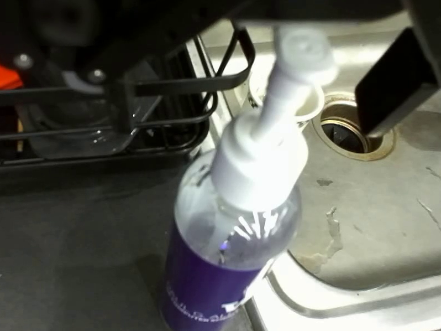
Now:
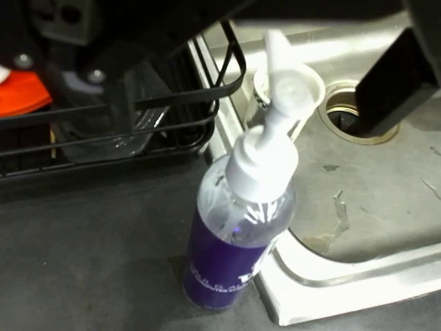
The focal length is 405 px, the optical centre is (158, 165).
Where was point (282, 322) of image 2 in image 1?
out of view
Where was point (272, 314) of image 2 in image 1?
out of view
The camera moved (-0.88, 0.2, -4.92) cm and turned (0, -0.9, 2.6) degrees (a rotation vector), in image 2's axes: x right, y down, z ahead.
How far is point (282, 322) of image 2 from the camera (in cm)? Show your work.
In image 1: out of view, so can't triangulate
Estimated depth ≈ 31.8 cm
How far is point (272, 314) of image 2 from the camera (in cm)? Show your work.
In image 1: out of view, so can't triangulate
Estimated depth ≈ 32.2 cm
